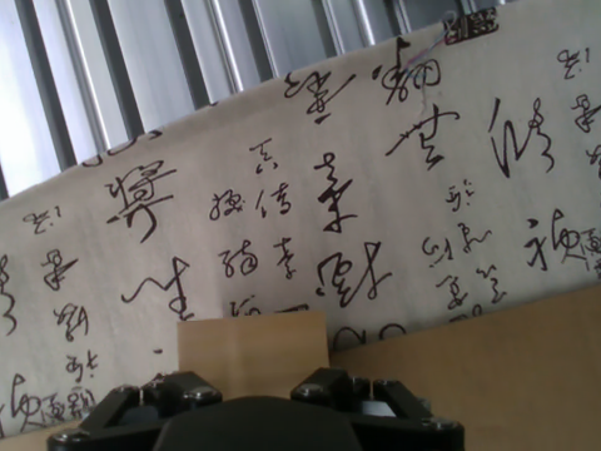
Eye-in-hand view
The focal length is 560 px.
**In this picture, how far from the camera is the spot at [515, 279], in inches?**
13

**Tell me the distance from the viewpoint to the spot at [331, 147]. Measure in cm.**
32

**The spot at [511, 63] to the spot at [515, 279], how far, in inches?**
5

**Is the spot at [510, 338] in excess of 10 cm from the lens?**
Yes.

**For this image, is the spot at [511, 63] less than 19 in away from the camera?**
Yes.

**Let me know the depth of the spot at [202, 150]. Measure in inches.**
12

